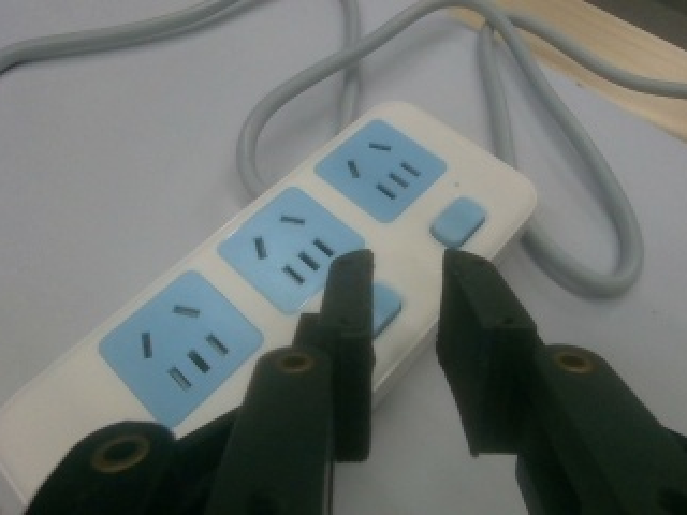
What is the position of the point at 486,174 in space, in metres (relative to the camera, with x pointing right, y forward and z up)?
(0.049, 0.158, 0.028)

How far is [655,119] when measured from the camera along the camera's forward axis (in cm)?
22.8

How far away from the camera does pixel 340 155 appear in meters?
0.163

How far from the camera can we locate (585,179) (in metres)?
0.192

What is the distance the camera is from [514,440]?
0.244 ft

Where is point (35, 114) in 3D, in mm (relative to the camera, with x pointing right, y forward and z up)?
(-139, 217, 65)

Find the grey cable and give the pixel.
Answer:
(593, 157)

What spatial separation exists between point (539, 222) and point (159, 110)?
174mm

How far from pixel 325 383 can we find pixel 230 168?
153mm

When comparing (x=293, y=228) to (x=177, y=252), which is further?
(x=177, y=252)

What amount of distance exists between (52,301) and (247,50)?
0.148 meters

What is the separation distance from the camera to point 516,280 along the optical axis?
0.171 meters

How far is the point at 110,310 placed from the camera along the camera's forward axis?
170 mm

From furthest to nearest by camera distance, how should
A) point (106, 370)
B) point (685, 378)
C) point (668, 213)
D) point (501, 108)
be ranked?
point (501, 108), point (668, 213), point (685, 378), point (106, 370)

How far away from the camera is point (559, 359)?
6.9cm

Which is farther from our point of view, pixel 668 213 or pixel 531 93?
pixel 531 93

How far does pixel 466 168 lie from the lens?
159 millimetres

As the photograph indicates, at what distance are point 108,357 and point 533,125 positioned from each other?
0.622 ft
